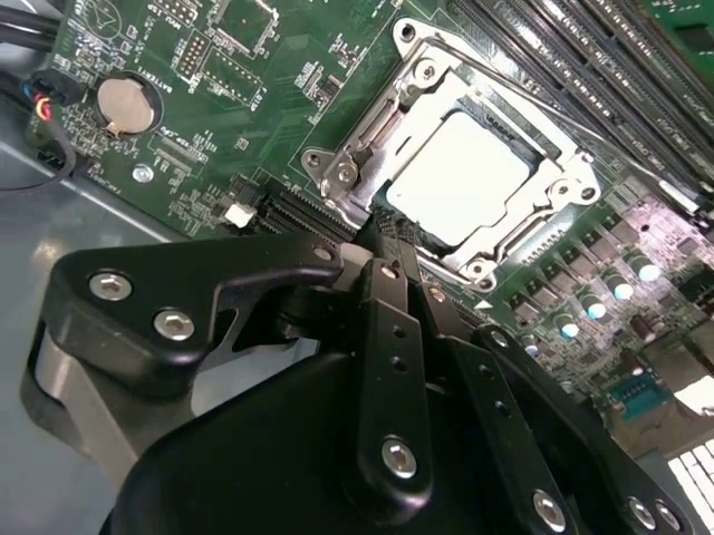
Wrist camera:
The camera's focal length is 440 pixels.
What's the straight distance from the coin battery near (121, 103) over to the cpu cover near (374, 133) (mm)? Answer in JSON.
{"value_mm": 91}
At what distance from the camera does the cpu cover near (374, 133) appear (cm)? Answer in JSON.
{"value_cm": 15.9}
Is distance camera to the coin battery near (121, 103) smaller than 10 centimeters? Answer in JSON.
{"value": false}
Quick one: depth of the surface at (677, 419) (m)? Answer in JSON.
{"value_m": 0.210}
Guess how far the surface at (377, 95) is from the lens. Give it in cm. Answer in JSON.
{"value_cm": 15.6}
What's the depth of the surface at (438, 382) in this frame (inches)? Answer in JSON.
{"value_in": 3.8}
